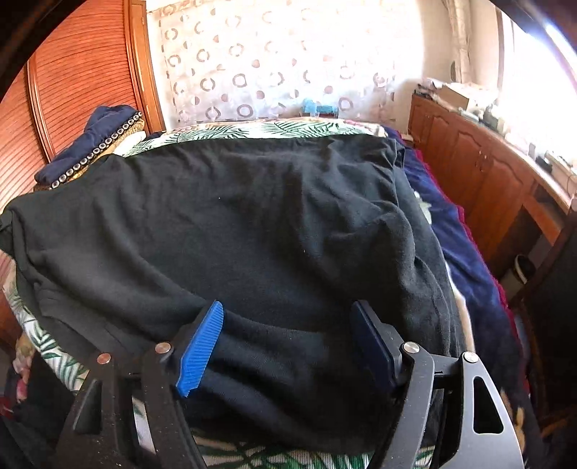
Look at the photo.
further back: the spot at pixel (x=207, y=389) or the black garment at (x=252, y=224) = black garment at (x=252, y=224)
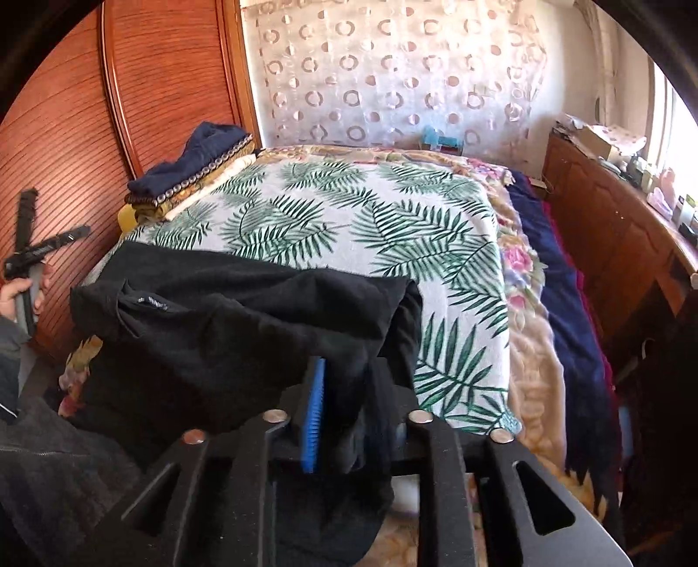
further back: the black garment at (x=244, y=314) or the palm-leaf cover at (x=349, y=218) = palm-leaf cover
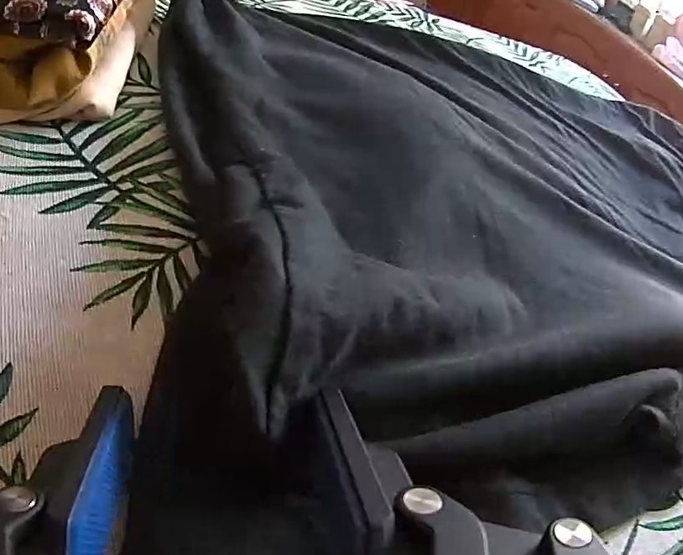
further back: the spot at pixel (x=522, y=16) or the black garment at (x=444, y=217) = spot at pixel (x=522, y=16)
